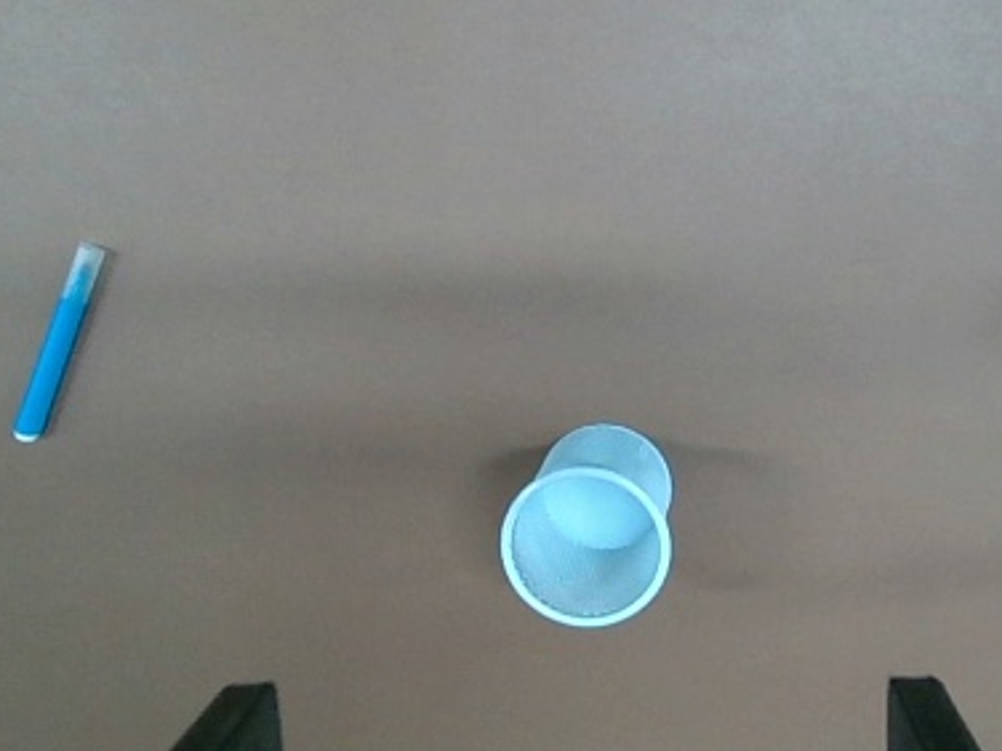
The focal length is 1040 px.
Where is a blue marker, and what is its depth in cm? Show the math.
Position in the image: (57, 344)
Opposite edges: (26, 440), (93, 246)
Span in pixels = √((93 − 26)² + (440 − 246)²) = 205 px
Physical span ≈ 13.1 cm
Distance = focal length × physical span ÷ span in pixels = 1040 × 13.1 ÷ 205 = 66.5 cm
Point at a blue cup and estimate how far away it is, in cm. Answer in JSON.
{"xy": [587, 528], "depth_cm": 62.7}
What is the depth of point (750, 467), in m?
0.633
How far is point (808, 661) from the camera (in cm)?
65.5
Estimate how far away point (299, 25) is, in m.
0.596
